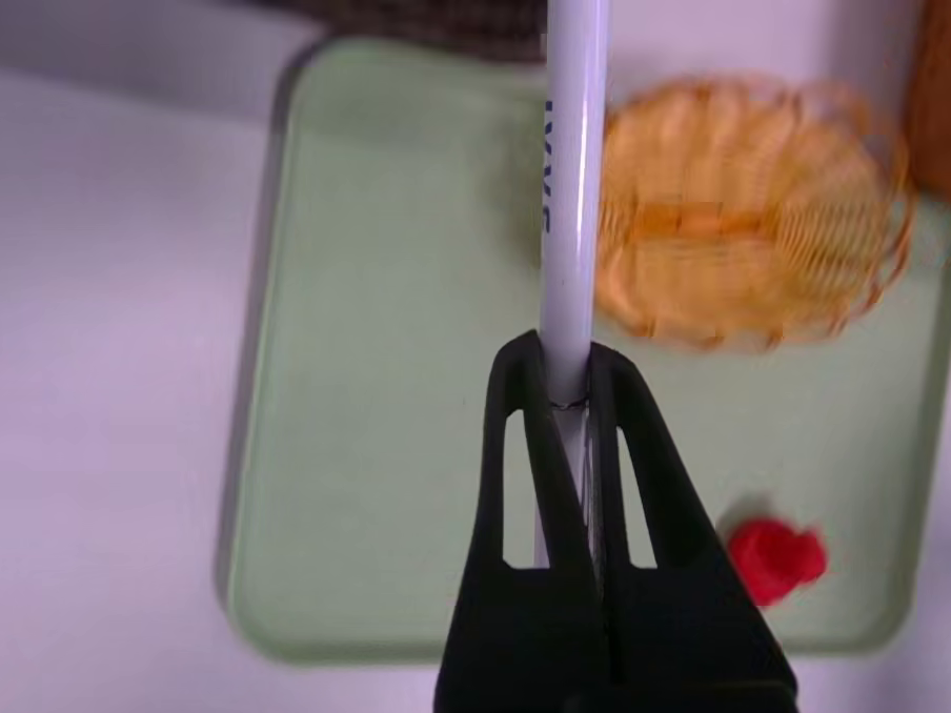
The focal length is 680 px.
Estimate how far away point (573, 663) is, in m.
0.072
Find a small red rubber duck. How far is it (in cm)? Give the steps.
Location: (777, 555)
Edges: (757, 518), (796, 587)
Size in pixels = √((796 − 757)² + (587 − 518)²) = 79 px
Real size ≈ 3.9 cm
Depth = focal length × real size ÷ size in pixels = 680 × 3.9 ÷ 79 = 33.6 cm
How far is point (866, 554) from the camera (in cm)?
40.5
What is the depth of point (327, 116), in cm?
28.6
